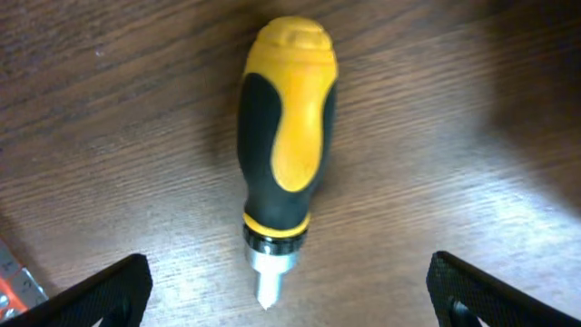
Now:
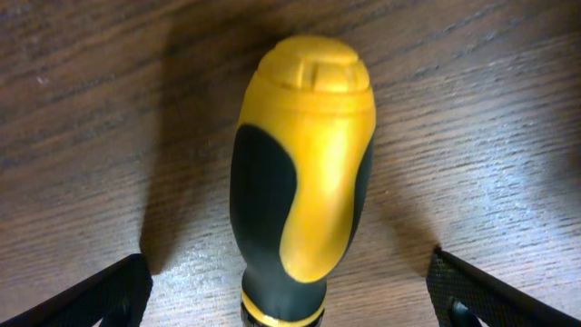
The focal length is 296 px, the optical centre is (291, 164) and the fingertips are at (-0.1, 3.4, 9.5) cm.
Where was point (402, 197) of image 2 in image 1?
[367, 146]
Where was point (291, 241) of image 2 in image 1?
[279, 156]
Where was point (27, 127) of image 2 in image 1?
[84, 89]
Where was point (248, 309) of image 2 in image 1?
[248, 224]
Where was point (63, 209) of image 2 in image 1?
[105, 157]
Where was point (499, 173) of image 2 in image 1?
[439, 126]
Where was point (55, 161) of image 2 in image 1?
[103, 117]
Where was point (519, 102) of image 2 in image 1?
[447, 70]
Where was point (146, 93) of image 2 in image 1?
[174, 63]
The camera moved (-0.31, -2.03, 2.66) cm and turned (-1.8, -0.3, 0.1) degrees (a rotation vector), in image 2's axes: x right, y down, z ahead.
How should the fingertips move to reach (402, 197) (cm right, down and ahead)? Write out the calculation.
Match in image 1: (367, 146)
Lens distortion: small
Without the rotation = (367, 146) rotated by (1.8, 0.3, -0.1) degrees = (369, 136)
Parallax in y = 136 - 197 = -61 px
Pixels from centre = 136 - 164 = -28 px
Depth = (focal length * move down - pixels from centre * move ahead) / parallax = (296 * (-2.03) - (-28) * 2.66) / (-61) = (-600.88 - (-74.48)) / (-61) = -526.4 / (-61) = 8.6 cm
Right of the camera = (x - centre x) * depth / focal length = (402 - 291) * 8.6 / 296 = 3.2 cm
Down from the camera = (y - centre y) * depth / focal length = (197 - 164) * 8.6 / 296 = 1.0 cm
From the fingertips = (right, down, depth) - fingertips = (3.2, 1.0, 8.6) - (-0.1, 3.4, 9.5) = (3.3, -2.4, -0.9) cm
Between the fingers? no
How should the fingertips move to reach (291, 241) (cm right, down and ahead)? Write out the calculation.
Match in image 1: (279, 156)
Lens distortion: small
Without the rotation = (279, 156) rotated by (1.8, 0.3, -0.1) degrees = (281, 147)
Parallax in y = 147 - 241 = -94 px
Pixels from centre = 147 - 164 = -17 px
Depth = (focal length * move down - pixels from centre * move ahead) / parallax = (296 * (-2.03) - (-17) * 2.66) / (-94) = (-600.88 - (-45.22)) / (-94) = -555.66 / (-94) = 5.9 cm
Right of the camera = (x - centre x) * depth / focal length = (291 - 291) * 5.9 / 296 = 0.0 cm
Down from the camera = (y - centre y) * depth / focal length = (241 - 164) * 5.9 / 296 = 1.5 cm
From the fingertips = (right, down, depth) - fingertips = (0.0, 1.5, 5.9) - (-0.1, 3.4, 9.5) = (0.1, -1.9, -3.6) cm
Between the fingers? no
